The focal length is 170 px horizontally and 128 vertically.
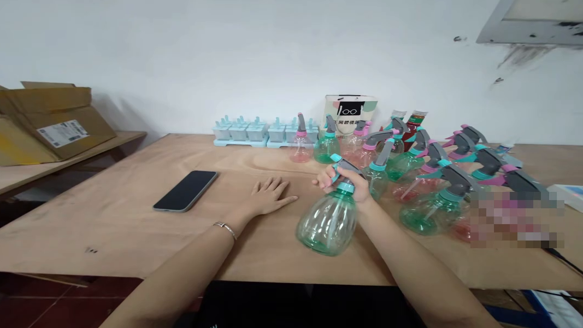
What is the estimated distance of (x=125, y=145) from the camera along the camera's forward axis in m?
0.832

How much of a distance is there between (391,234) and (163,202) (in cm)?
47.8

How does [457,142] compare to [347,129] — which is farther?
[347,129]

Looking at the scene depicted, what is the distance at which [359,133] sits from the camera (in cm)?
50.4

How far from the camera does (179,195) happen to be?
0.435 meters

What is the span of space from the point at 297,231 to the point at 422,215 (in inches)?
11.56

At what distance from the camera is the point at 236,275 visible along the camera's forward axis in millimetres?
291

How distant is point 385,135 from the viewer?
405mm

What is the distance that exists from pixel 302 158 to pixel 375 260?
397mm

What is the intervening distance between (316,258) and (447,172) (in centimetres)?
29.9

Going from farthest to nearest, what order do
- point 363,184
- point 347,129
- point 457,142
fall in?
1. point 347,129
2. point 457,142
3. point 363,184

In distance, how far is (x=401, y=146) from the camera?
0.508 metres

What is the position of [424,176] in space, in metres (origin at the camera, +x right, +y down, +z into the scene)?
(0.256, 0.032, 0.316)

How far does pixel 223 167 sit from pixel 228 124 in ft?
0.810

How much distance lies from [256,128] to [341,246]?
21.16 inches

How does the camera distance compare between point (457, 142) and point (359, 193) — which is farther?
point (457, 142)

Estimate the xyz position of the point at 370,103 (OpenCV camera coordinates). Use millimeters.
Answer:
(257, -260, 529)

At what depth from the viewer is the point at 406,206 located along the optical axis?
1.301 ft

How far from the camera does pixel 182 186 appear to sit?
0.463m

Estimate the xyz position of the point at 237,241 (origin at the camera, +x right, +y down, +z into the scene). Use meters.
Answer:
(-0.102, 0.194, 0.336)

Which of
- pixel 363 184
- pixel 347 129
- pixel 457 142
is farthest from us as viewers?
pixel 347 129

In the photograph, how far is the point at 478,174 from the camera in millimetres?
328
